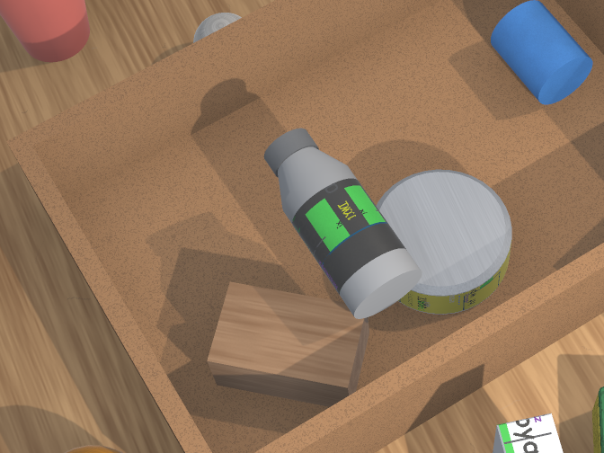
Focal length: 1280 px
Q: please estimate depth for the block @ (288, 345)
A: roughly 72.8 centimetres
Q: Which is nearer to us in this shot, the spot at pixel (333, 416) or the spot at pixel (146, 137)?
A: the spot at pixel (333, 416)
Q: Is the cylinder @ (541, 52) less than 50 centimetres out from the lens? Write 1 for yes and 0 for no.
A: 0
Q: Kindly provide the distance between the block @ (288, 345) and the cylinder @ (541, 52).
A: roughly 25.0 centimetres
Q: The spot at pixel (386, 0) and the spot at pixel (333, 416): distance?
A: roughly 30.7 centimetres
